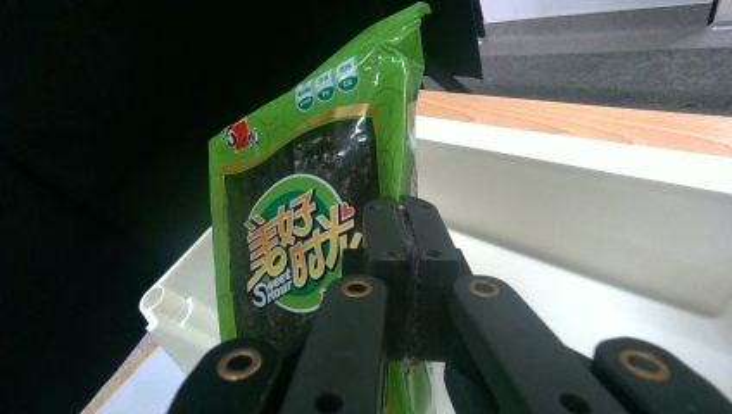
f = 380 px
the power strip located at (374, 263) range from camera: Not in the image
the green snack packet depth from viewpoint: 0.144 m
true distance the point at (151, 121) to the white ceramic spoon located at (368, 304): Not in this picture
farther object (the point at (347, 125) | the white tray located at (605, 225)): The white tray located at (605, 225)
